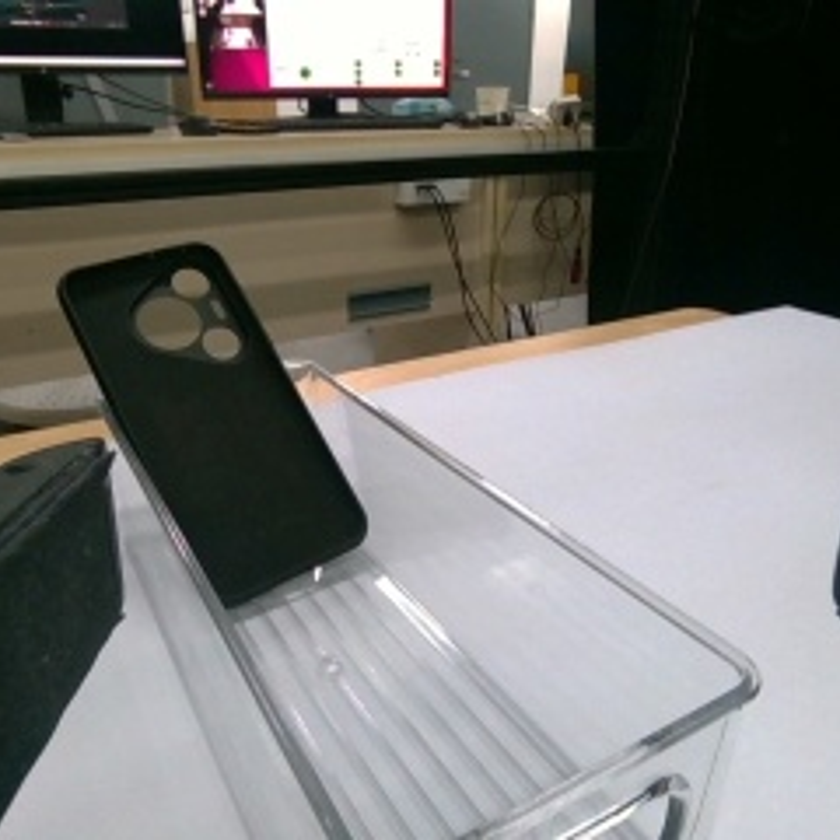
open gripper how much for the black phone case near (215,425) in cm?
~7.7 cm
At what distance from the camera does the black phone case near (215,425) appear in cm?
~33.0 cm
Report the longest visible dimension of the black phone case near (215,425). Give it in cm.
~16.3 cm
